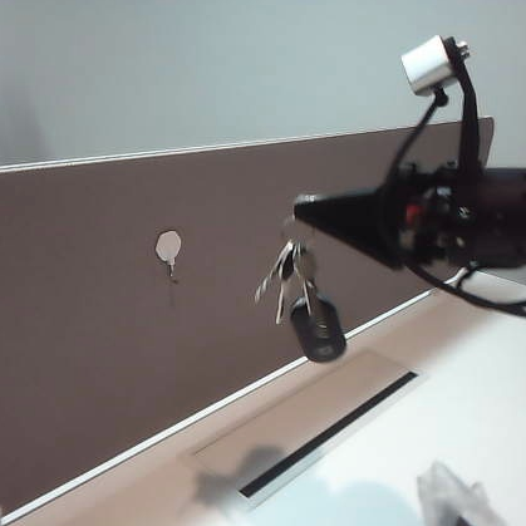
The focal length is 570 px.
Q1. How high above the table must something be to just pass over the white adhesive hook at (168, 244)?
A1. Its top is 26.1 cm up.

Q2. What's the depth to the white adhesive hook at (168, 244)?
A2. Somewhere near 57.7 cm.

